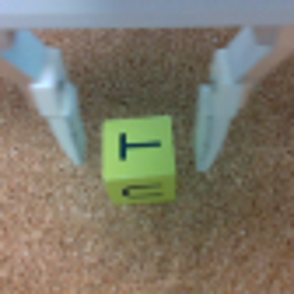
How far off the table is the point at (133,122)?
35 millimeters
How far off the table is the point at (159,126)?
35 millimeters
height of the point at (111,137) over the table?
35 millimeters
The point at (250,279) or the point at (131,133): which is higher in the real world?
the point at (131,133)
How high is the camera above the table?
188 millimeters
